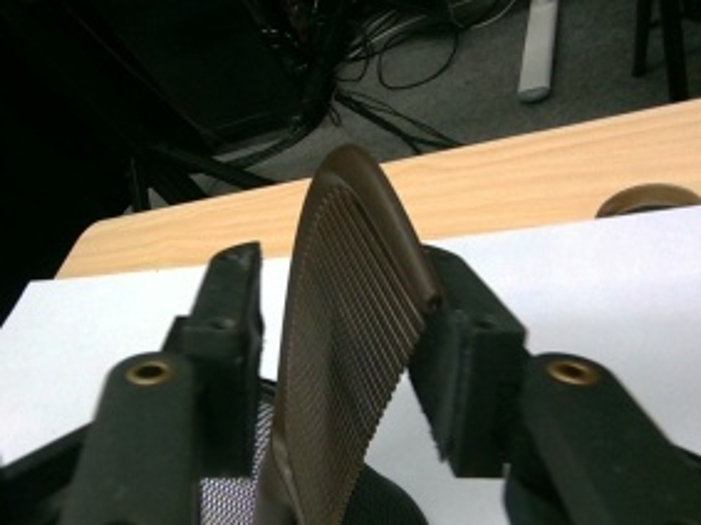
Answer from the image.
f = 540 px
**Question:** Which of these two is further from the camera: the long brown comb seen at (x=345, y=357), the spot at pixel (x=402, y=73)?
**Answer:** the spot at pixel (x=402, y=73)

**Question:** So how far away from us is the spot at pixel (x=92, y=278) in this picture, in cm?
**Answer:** roughly 47.8 centimeters

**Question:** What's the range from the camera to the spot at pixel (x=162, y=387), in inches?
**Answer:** roughly 2.5 inches

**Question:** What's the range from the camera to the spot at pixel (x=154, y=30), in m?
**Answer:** roughly 1.391 meters

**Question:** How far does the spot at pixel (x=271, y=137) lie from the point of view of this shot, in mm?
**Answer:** roughly 1709 millimeters

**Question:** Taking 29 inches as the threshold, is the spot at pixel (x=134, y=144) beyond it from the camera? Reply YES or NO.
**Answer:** YES

